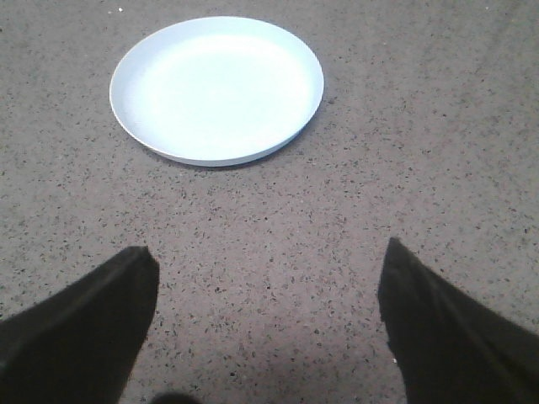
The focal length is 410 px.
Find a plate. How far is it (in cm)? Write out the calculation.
Location: (212, 92)
Endpoints: (109, 91), (322, 91)
Apparent size = 322 - 109 = 213 px
True size ≈ 18.2 cm
Depth = focal length * true size / apparent size = 410 * 18.2 / 213 = 35.0 cm
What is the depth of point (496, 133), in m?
0.346
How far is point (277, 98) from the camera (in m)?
0.377
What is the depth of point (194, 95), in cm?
38.0
